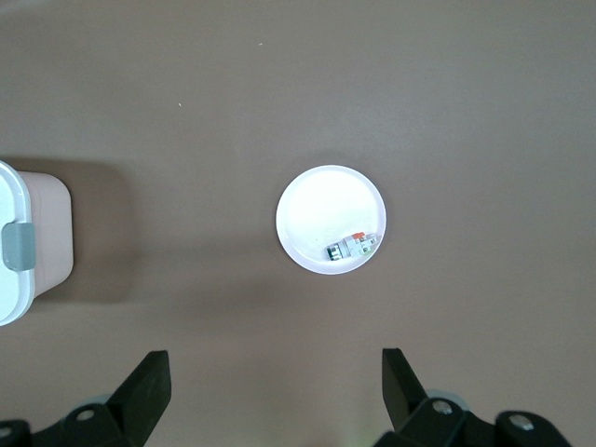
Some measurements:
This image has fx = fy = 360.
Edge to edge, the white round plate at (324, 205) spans 18.5 centimeters.
